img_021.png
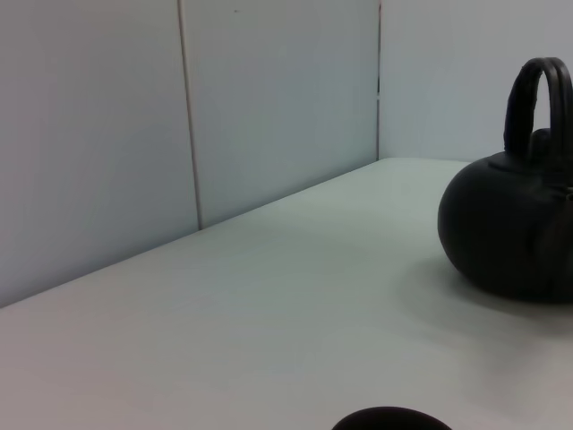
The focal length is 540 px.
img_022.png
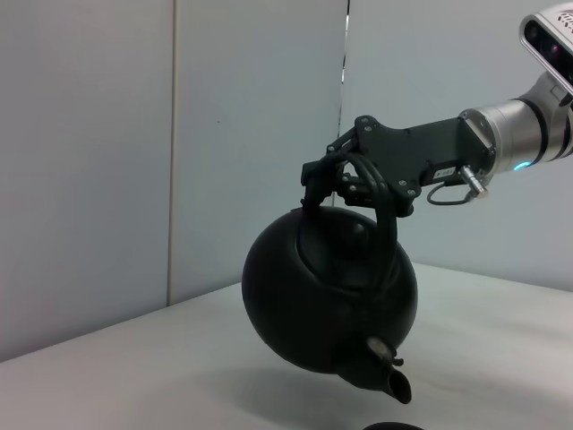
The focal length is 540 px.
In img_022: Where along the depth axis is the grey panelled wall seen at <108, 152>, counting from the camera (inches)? Around 20.6 in
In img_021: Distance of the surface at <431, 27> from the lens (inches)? Around 30.3 in
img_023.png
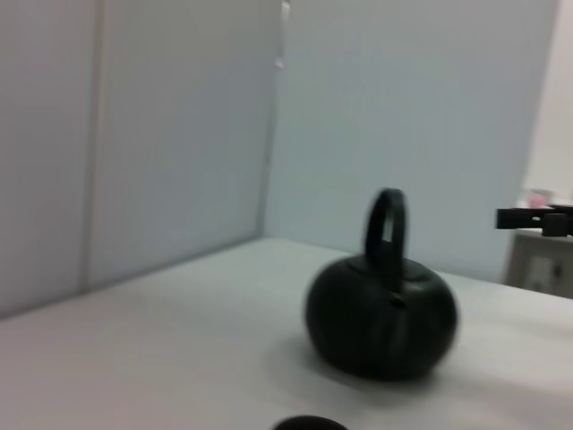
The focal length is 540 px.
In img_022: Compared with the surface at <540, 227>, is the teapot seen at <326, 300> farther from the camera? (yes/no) No
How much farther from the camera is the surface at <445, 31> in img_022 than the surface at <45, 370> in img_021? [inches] 19.7 in
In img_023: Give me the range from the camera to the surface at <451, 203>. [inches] Around 32.5 in
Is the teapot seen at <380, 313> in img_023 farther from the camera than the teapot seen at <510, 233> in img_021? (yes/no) Yes
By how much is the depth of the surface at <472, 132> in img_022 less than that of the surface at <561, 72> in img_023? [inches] 48.4 in
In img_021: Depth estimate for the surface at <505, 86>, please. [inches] Around 29.0 in
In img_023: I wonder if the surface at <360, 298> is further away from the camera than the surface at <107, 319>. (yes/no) No
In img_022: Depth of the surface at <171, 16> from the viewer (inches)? Around 22.3 in
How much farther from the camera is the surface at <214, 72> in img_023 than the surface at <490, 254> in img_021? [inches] 13.0 in
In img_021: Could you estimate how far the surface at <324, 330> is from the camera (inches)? Around 13.6 in
